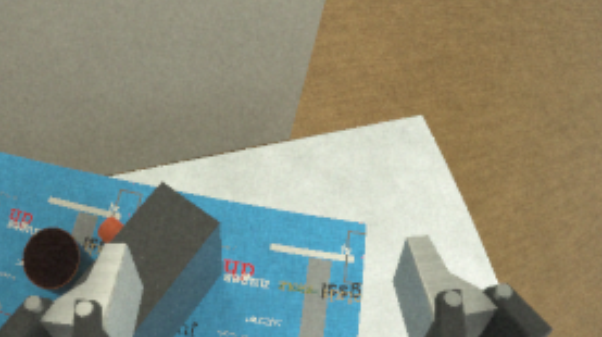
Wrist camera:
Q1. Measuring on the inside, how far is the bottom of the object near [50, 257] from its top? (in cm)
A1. 7.4

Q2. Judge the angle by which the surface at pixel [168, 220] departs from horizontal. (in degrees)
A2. 0

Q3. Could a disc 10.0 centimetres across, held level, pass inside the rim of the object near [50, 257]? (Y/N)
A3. N

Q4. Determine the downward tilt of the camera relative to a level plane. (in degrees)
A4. 61

